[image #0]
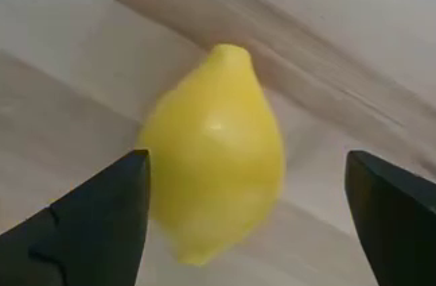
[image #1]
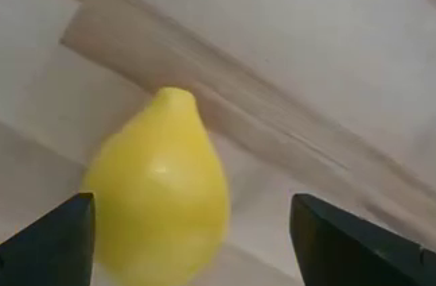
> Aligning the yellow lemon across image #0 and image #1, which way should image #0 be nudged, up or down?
down
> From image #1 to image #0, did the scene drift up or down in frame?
up
